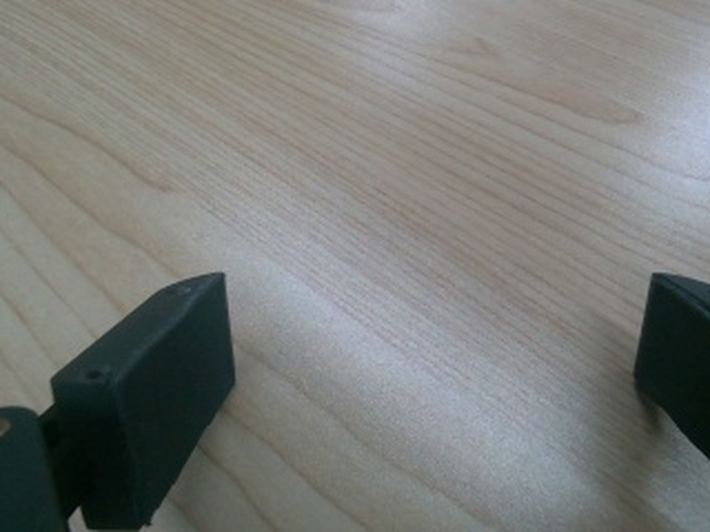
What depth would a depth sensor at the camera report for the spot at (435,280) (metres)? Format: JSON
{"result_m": 0.109}

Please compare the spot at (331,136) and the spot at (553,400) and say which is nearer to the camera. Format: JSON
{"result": "spot at (553,400)"}

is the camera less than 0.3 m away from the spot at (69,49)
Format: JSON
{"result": true}

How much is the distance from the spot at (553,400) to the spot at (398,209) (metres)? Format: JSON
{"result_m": 0.056}

